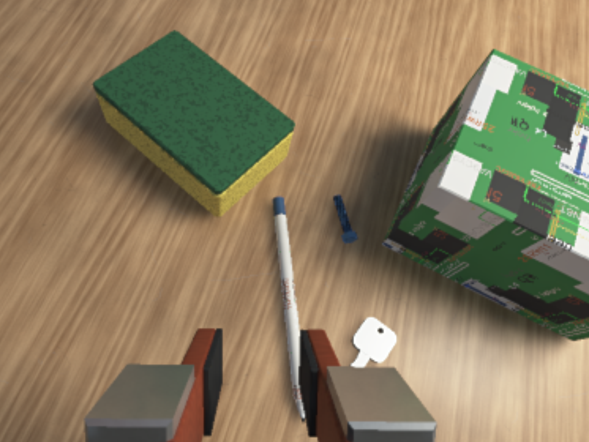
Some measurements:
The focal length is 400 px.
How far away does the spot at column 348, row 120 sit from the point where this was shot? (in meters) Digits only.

0.322

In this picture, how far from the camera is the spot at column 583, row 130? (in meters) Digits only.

0.247

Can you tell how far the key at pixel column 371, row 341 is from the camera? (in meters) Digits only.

0.241

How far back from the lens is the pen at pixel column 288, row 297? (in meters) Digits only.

0.240

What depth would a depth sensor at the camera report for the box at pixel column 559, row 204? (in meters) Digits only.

0.220

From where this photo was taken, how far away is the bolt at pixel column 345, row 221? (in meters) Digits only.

0.272

